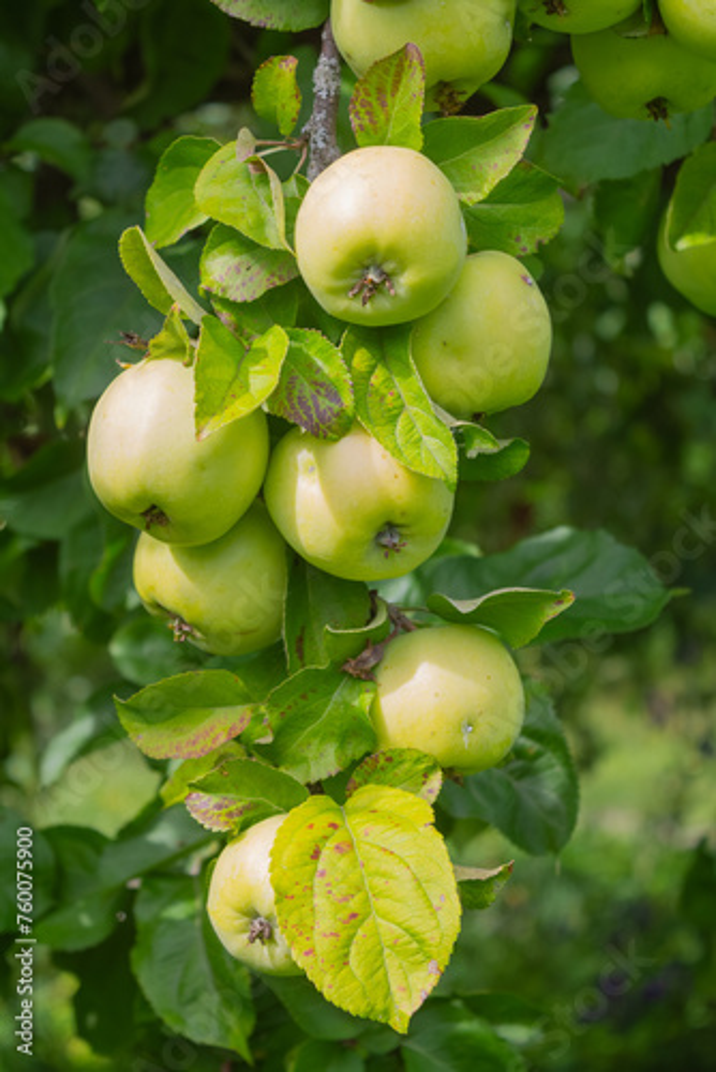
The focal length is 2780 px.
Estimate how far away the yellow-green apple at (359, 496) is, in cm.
98.7
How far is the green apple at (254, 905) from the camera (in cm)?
99.4
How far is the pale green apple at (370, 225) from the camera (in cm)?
96.6
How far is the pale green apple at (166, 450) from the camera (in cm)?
98.7
